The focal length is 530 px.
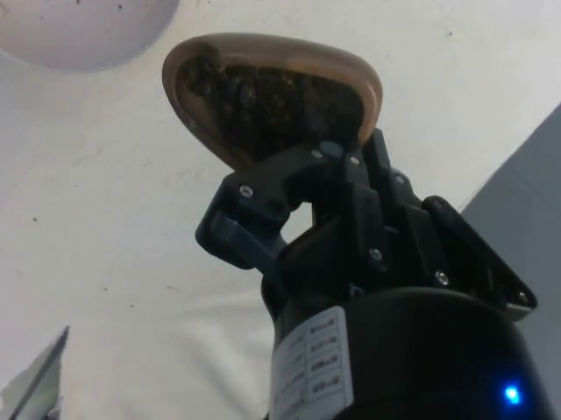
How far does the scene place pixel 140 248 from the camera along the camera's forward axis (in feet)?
1.684

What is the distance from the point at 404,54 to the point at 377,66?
0.028 meters

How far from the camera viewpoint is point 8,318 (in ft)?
1.661

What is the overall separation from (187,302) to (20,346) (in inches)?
6.78

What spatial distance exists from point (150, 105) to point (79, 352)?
1.046 feet

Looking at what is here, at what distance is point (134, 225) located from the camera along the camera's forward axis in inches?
19.24

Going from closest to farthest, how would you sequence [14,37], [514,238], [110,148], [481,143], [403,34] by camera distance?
1. [14,37]
2. [110,148]
3. [403,34]
4. [481,143]
5. [514,238]

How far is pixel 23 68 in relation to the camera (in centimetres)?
34.9

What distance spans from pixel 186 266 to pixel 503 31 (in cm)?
39.1

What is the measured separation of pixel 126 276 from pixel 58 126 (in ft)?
0.630

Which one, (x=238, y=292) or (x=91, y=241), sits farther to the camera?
(x=238, y=292)

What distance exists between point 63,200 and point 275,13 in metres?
0.225

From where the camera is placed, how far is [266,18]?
1.304 ft

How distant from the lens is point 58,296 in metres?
0.513

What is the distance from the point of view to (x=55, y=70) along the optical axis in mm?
308

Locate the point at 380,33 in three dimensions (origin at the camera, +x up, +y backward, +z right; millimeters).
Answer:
(157, -452, 83)

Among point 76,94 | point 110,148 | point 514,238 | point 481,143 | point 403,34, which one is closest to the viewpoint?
point 76,94

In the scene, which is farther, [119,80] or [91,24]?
[119,80]

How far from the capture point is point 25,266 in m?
0.469

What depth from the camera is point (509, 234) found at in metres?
1.364

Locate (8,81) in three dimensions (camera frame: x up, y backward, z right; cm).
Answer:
(9.0, -35.1, -17.8)

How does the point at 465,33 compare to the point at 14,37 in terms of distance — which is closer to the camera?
the point at 14,37

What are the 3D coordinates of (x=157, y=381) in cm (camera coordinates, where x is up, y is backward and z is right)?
(-21.5, -70.7, -16.4)
